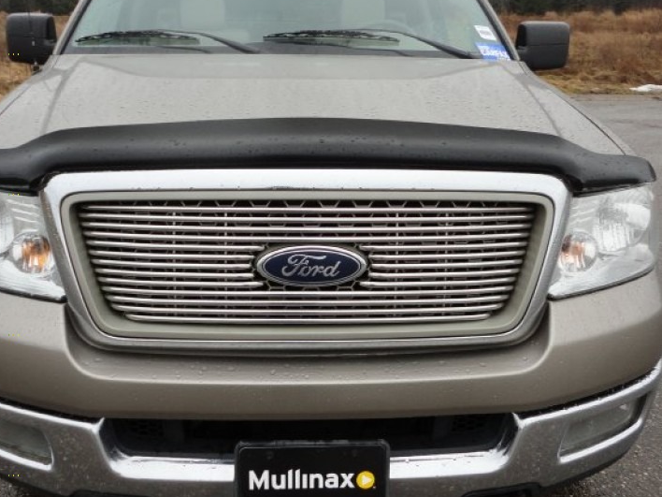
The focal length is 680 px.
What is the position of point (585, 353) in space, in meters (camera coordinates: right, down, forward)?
(0.58, 0.24, 1.59)

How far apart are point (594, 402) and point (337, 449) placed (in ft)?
2.05

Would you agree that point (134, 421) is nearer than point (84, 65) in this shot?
Yes

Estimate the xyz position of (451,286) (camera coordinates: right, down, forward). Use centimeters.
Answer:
(27, 9, 158)

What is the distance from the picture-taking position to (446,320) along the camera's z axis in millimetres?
1601

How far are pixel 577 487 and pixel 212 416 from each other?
1383mm

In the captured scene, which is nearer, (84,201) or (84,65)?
(84,201)

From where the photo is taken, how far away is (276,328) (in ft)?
5.12

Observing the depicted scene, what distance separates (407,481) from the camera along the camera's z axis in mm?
1545

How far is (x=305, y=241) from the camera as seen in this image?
4.88 ft

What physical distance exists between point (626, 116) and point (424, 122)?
10.5 meters

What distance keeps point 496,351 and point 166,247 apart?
79 centimetres

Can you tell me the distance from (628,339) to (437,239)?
0.53m

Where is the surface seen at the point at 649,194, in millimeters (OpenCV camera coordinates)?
(807, -139, 1767)

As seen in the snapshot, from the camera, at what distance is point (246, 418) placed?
4.90 feet

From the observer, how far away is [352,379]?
1501 mm

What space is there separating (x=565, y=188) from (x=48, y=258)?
3.92 feet

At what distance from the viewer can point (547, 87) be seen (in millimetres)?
2353

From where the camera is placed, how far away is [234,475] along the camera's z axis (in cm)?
151

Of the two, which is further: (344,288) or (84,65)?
(84,65)

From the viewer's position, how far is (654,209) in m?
1.79
